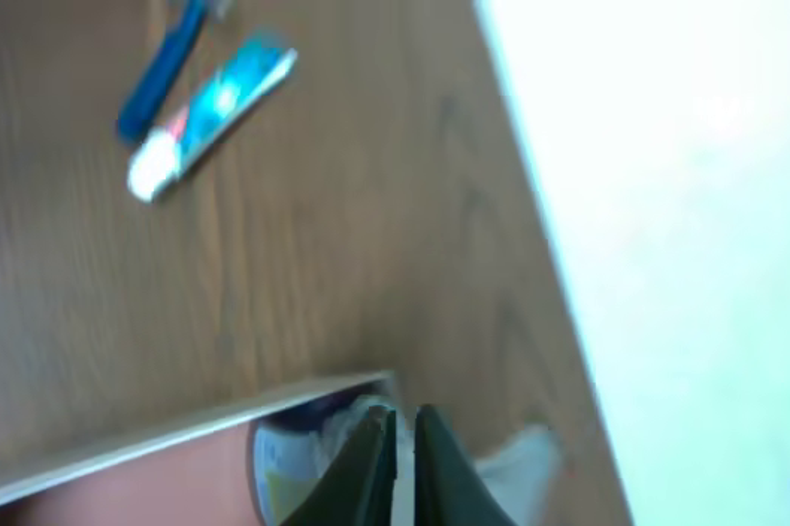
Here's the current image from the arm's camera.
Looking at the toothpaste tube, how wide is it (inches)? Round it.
1 in
